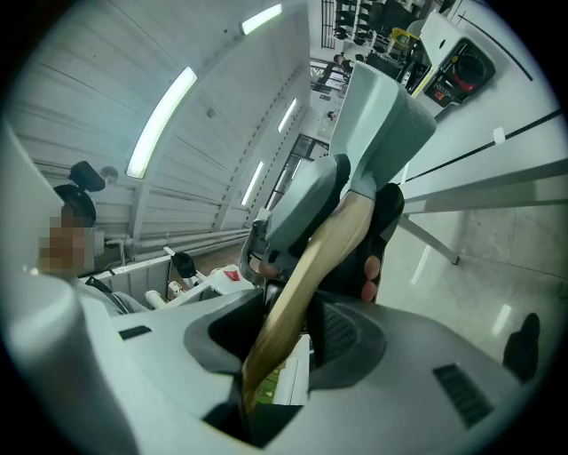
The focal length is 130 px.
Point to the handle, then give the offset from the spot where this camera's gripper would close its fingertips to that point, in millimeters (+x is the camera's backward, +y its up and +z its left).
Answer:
(306, 283), offset (26, 17, -21)

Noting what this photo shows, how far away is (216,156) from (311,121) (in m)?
3.401

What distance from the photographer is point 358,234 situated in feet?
0.283

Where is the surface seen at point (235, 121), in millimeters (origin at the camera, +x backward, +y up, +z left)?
(-2019, 1939, 909)

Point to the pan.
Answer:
[378, 115]

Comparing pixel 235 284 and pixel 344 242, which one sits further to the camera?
pixel 235 284

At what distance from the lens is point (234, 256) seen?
113.89 inches

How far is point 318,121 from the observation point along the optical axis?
11.940ft

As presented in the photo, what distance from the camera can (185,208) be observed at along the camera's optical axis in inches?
76.58

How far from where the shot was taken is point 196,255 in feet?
7.550

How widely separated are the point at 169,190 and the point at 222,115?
4.705 feet

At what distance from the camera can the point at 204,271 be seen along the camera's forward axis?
6.556 ft

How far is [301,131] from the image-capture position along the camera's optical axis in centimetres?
382.4

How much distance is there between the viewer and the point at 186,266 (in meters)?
0.856

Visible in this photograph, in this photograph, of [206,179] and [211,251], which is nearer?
[206,179]

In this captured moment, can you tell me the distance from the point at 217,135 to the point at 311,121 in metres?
3.287

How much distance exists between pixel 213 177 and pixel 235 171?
679 mm

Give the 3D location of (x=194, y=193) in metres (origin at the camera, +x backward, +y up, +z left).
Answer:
(-2.015, 0.573, 1.543)

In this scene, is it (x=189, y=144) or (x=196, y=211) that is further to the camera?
(x=196, y=211)
